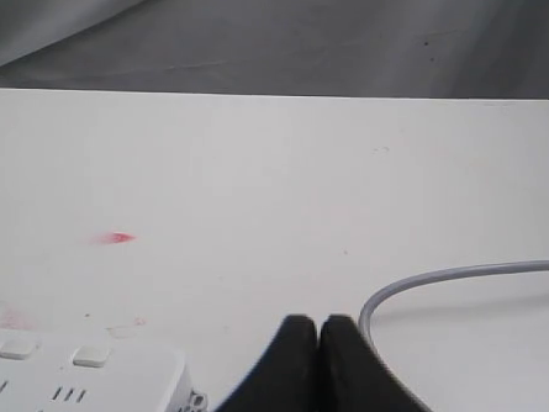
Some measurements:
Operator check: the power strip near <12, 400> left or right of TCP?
left
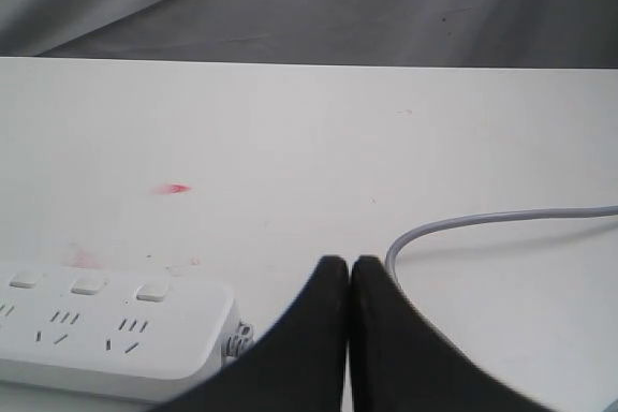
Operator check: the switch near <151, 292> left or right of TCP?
left
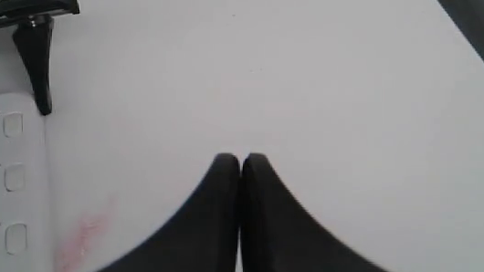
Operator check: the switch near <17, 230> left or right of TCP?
left
